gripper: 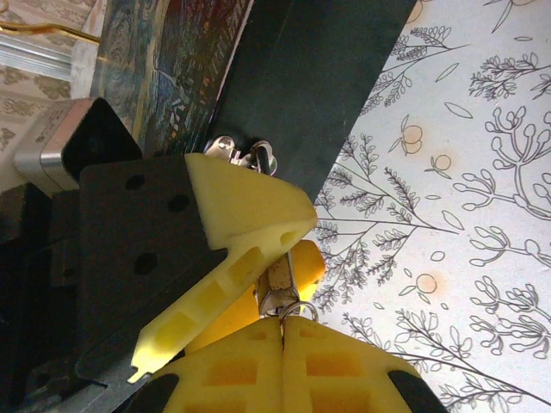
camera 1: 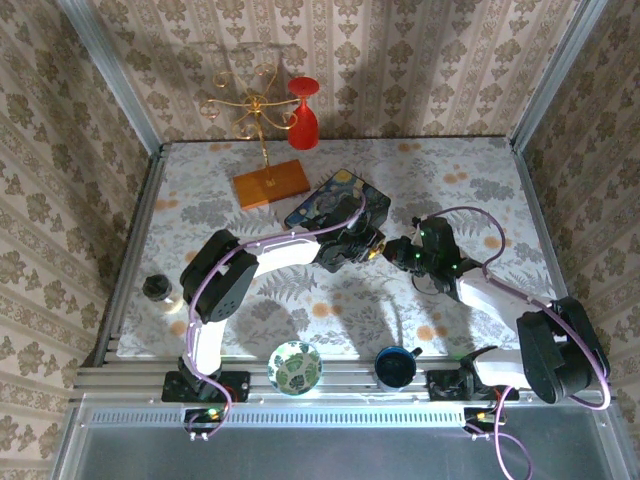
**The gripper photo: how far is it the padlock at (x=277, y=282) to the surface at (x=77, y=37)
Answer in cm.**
40.3

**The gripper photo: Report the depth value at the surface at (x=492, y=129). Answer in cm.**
13.5

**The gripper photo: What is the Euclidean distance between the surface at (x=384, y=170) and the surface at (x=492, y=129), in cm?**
4.9

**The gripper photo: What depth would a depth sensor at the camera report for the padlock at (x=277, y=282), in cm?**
9.8

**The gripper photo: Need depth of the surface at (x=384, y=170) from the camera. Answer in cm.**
16.9

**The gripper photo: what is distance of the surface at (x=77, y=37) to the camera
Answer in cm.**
36.5

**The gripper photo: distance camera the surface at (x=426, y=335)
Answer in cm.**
15.1

